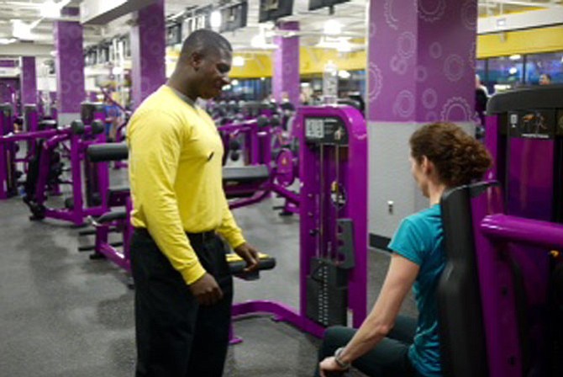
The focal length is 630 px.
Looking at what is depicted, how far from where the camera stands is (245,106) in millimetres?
12016

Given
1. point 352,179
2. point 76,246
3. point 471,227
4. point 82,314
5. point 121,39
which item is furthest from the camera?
point 121,39

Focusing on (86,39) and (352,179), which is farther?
(86,39)

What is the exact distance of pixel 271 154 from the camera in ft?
30.7

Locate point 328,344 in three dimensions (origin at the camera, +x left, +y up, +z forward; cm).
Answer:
(-15, -48, 196)

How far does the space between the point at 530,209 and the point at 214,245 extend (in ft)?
3.43

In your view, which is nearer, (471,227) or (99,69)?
(471,227)

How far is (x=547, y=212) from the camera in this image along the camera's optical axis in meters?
2.02

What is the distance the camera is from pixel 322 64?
846 inches

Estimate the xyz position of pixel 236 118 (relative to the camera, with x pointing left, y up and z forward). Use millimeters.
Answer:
(869, 1356, 12266)

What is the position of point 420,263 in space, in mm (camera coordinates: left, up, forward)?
(-360, -195, 1645)

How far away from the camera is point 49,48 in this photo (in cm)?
1873

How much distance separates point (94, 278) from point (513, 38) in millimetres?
12435

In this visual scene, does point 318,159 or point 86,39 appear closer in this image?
point 318,159

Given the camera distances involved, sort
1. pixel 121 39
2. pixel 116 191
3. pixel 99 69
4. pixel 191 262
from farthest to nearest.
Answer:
pixel 99 69, pixel 121 39, pixel 116 191, pixel 191 262

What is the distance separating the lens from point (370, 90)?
5.69 metres

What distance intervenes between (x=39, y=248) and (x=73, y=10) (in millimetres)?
6942

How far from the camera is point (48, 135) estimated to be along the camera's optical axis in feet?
22.8

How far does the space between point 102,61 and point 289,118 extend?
9.04 metres

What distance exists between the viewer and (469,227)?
4.18 ft

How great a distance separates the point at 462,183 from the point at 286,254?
410cm

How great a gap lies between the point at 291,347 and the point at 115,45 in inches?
548

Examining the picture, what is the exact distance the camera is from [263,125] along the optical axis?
8047mm
